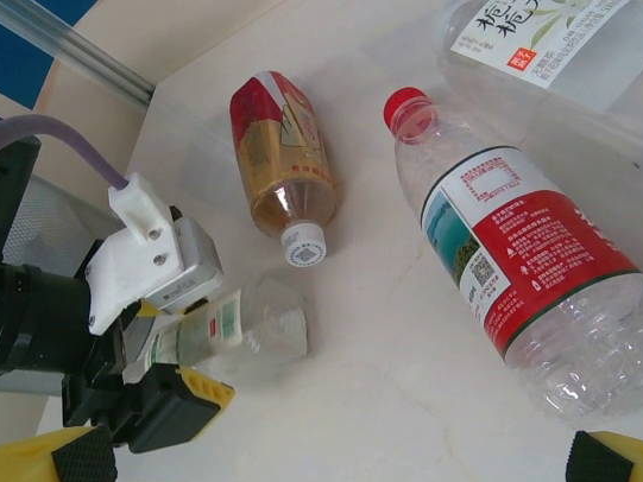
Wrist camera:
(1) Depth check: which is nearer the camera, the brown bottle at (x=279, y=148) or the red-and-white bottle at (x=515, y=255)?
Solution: It looks like the red-and-white bottle is nearer.
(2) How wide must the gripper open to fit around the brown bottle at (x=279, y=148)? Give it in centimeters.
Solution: About 6.6 centimeters.
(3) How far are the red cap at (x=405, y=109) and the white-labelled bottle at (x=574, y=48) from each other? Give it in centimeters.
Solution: It comes to 10.3 centimeters.
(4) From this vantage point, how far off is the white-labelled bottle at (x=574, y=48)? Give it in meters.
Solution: Roughly 0.222 meters.
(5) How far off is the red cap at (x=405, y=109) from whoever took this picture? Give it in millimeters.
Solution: 298 millimeters, roughly.
